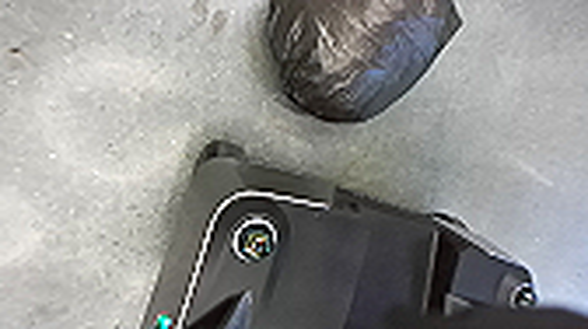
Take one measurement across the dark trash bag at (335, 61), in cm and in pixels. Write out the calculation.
Physical span: about 26.4 cm
Endpoints: (278, 61), (432, 61)
Span in the image = 432 - 278 = 154 px
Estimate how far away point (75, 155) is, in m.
0.582
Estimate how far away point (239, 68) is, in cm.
62.5
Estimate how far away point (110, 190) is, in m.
0.612
